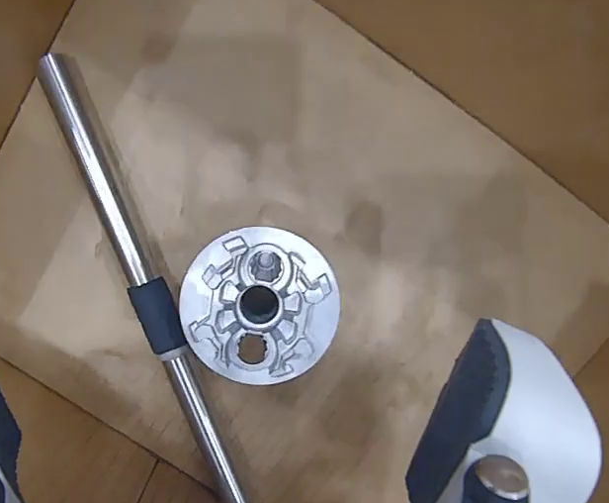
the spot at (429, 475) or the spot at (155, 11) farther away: The spot at (155, 11)
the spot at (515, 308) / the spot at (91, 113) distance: 219 mm
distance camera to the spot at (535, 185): 236 mm
